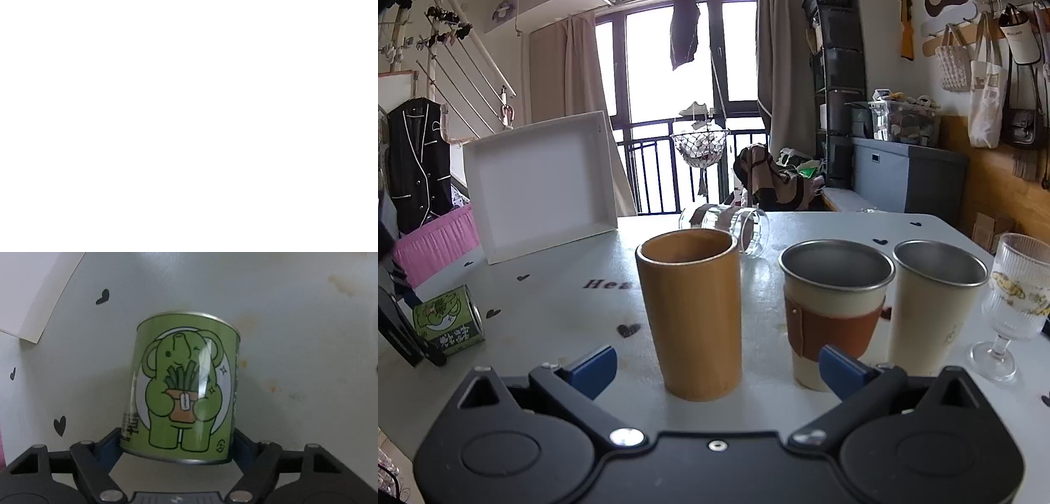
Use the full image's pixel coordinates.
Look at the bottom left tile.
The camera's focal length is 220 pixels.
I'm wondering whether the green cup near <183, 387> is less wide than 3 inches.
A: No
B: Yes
B
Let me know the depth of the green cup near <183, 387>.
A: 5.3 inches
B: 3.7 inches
B
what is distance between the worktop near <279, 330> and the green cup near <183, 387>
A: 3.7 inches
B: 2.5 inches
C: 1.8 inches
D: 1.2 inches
A
